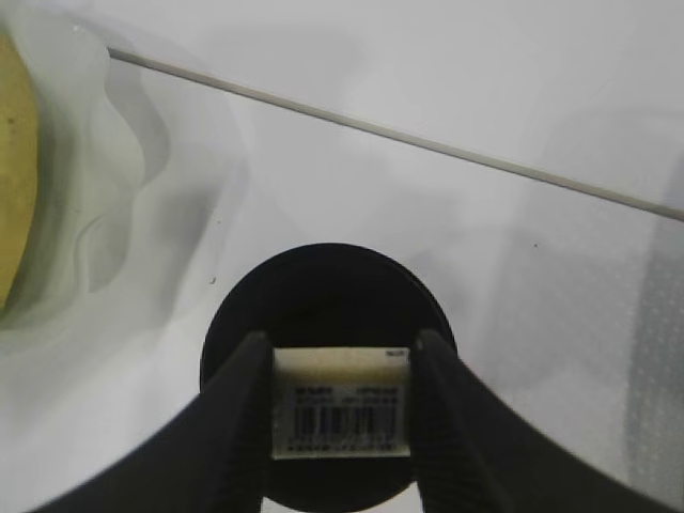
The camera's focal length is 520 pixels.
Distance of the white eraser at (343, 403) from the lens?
Approximately 11.0 centimeters.
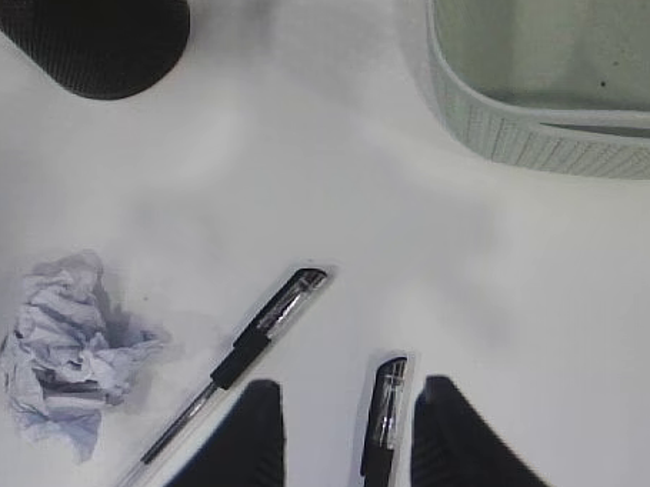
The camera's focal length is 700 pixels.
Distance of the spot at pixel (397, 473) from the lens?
Approximately 29.9 centimeters.
